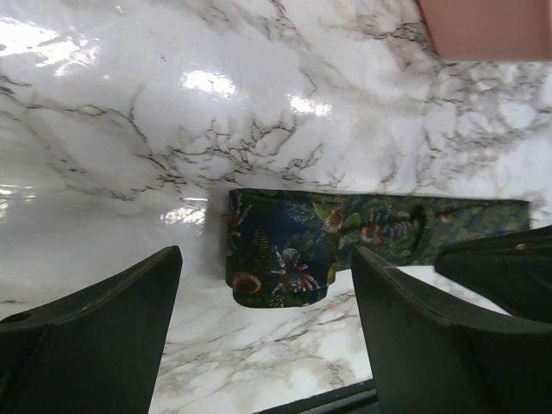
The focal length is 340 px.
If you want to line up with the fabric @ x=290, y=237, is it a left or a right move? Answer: Confirmed: right.
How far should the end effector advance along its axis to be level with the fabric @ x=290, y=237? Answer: About 2.5cm, forward only.
